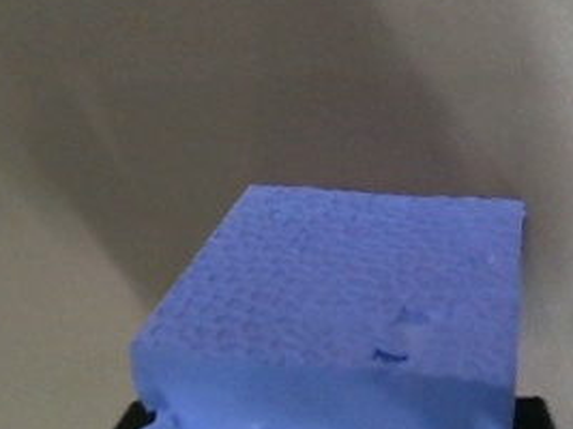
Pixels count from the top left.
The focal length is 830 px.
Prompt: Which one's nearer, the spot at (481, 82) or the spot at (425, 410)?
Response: spot at (425, 410)

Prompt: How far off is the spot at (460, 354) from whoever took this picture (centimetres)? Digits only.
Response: 12.2

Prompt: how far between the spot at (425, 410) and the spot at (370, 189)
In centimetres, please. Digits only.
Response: 6.2

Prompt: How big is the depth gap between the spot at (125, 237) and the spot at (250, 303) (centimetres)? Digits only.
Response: 5.8

